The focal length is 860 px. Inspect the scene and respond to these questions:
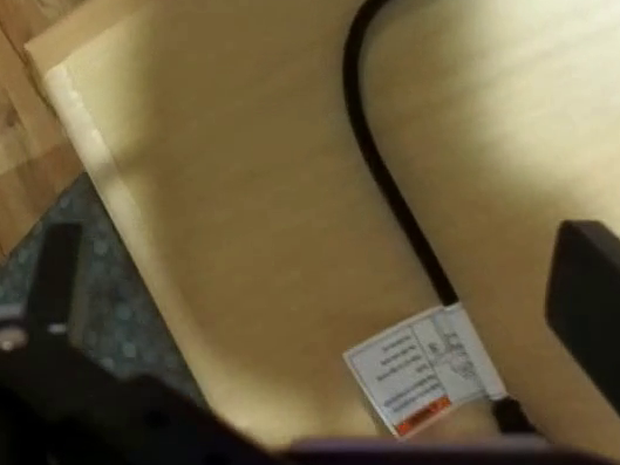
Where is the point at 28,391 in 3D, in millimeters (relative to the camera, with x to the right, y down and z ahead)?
(-34, 19, 101)

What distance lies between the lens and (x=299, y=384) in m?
0.438

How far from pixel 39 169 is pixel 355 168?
3.261 feet

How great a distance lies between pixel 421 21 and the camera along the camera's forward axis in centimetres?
40.5

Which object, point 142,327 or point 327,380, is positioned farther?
point 142,327

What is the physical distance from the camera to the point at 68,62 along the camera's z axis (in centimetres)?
44.3

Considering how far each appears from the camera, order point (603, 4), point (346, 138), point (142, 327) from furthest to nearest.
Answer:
point (142, 327), point (346, 138), point (603, 4)

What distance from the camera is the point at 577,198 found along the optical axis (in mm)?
401

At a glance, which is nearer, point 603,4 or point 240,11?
point 603,4

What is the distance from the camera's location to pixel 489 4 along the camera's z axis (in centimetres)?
39.9

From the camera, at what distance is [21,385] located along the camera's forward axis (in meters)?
0.103

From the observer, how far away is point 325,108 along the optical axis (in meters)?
0.419

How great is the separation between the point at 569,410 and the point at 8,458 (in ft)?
1.112

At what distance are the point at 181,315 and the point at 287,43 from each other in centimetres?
15.0

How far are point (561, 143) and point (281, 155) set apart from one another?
12.5 cm

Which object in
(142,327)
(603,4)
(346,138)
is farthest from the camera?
(142,327)

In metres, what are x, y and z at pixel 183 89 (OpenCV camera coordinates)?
(-0.065, -0.073, 0.432)

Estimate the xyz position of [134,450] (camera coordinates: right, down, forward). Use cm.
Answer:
(-1.8, 2.2, 8.7)

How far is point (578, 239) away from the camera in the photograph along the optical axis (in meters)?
0.162

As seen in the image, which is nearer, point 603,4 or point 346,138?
point 603,4

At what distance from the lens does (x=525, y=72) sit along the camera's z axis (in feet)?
1.311

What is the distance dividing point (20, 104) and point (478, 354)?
1.058 m

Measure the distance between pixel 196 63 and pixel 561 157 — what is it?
0.176m
